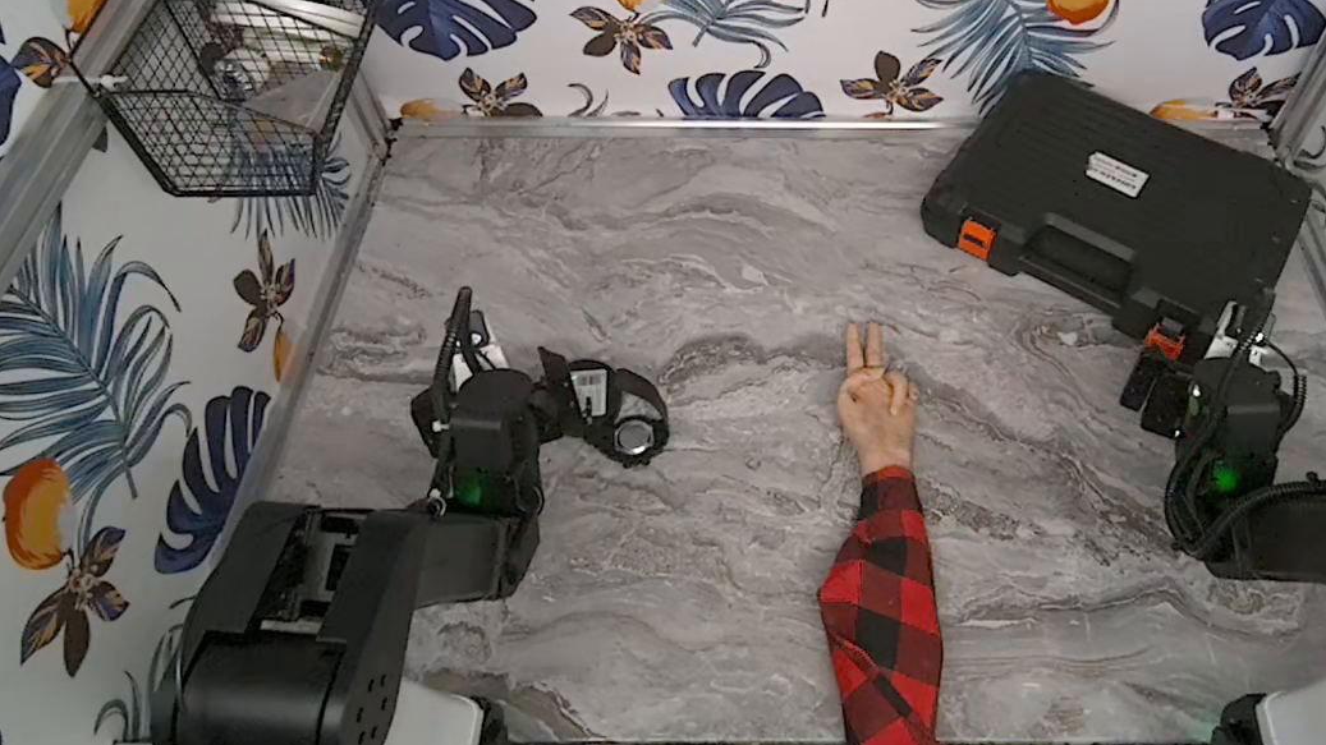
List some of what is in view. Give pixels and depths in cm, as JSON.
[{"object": "black wire basket", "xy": [219, 58], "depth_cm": 85.4}, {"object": "black plastic tool case", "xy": [1168, 226], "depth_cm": 105.9}]
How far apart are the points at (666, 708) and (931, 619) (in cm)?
23.8
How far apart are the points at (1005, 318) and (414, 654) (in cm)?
67.3
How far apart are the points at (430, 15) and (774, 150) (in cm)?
45.0
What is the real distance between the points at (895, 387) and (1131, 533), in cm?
25.9
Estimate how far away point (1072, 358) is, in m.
1.031
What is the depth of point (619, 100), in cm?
126.6
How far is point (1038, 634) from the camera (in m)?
0.849
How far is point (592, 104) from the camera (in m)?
1.274
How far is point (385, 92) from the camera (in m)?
1.248
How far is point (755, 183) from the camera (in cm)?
119.0
